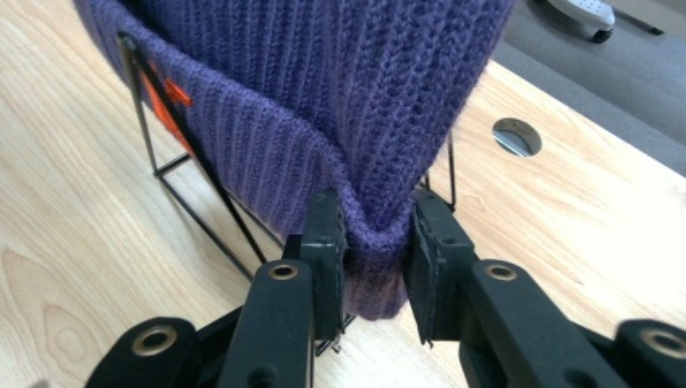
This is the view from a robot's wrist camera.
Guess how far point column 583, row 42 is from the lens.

1447 millimeters

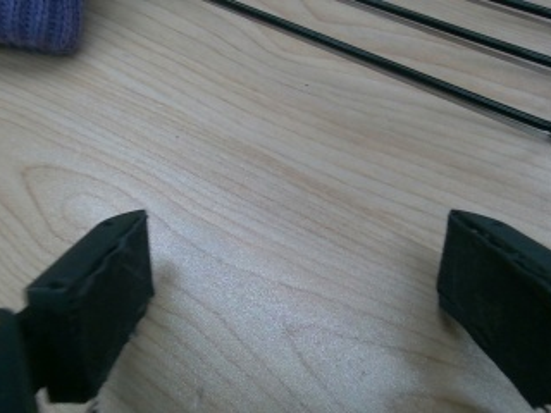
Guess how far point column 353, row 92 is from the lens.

138 millimeters

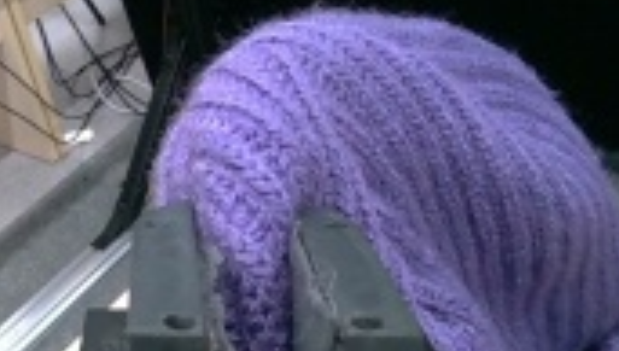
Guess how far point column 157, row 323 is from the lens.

77 millimeters

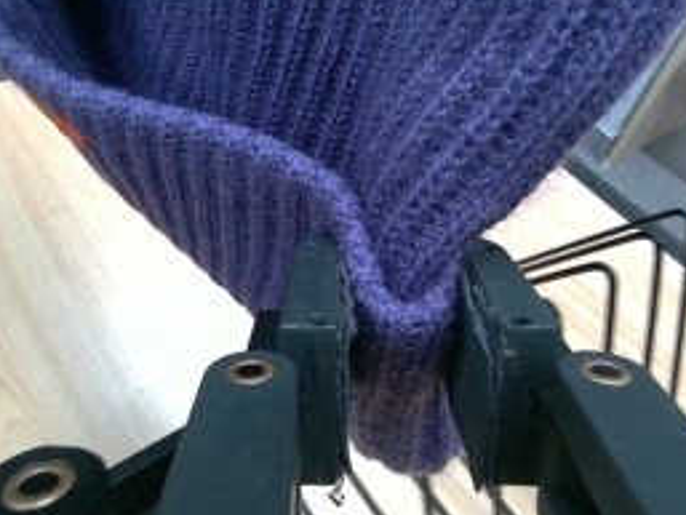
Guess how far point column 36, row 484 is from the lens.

58 millimeters

